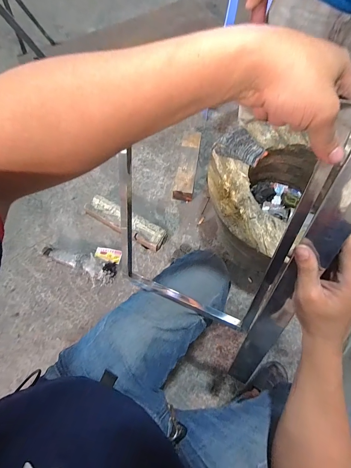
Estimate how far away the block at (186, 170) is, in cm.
120.0
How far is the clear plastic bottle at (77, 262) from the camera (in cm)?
103.9
